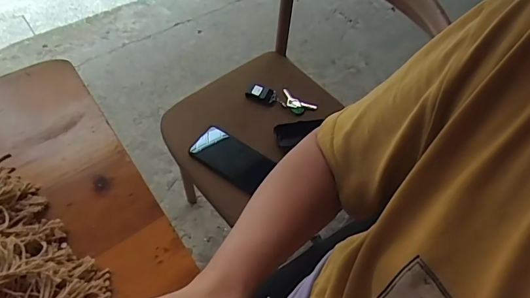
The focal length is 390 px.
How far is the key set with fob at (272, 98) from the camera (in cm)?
82.5
